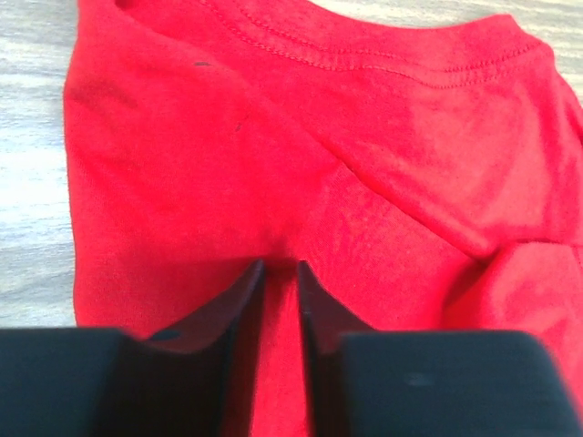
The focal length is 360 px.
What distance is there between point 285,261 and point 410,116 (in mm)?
88

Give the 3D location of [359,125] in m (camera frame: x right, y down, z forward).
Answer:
(0.029, -0.043, 0.157)

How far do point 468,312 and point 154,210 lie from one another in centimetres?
15.6

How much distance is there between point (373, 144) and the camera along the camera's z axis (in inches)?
6.26

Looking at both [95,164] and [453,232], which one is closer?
[95,164]

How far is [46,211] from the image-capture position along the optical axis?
0.410ft

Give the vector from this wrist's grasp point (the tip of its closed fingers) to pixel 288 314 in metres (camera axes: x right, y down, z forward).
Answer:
(0.004, 0.021, 0.005)

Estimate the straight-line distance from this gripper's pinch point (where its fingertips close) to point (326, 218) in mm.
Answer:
30

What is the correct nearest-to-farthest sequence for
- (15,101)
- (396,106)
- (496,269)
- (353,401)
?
(353,401)
(15,101)
(396,106)
(496,269)

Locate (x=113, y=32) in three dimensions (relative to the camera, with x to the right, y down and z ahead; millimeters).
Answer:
(-61, -65, 120)

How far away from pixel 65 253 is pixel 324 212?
0.333ft

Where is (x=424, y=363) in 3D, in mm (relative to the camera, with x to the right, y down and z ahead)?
(11, 12, 31)

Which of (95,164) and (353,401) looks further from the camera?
(95,164)

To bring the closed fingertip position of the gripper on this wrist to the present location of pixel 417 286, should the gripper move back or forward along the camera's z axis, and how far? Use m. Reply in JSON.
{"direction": "forward", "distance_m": 0.028}

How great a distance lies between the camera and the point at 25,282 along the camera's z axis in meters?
0.126

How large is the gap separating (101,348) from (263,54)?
134 mm

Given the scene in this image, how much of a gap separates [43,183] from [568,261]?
0.264 meters

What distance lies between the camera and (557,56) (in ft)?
0.633

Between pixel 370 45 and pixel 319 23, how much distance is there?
25 mm

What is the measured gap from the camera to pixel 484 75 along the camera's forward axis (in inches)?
6.87

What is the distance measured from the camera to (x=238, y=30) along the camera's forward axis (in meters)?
0.135

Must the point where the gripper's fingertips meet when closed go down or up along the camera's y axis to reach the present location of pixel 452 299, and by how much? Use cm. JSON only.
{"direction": "down", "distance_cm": 2.1}

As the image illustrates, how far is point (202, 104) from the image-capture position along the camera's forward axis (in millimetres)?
135

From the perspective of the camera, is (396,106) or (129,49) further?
(396,106)

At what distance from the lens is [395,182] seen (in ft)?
0.535

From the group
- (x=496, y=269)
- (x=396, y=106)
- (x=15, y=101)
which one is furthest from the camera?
(x=496, y=269)

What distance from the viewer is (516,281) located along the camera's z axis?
7.41 inches
